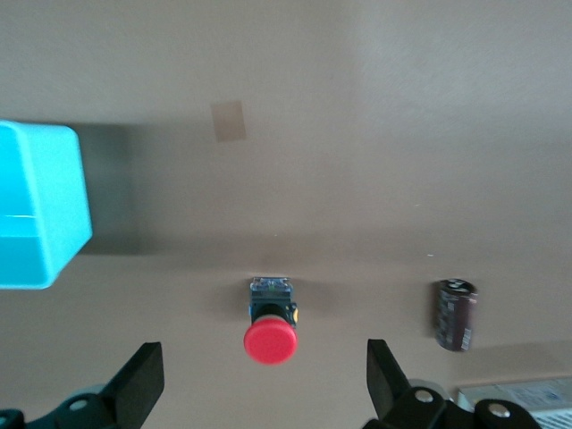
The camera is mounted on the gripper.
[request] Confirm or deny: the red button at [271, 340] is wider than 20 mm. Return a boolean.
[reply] true
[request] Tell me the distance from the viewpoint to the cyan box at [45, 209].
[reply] About 219 mm from the camera.
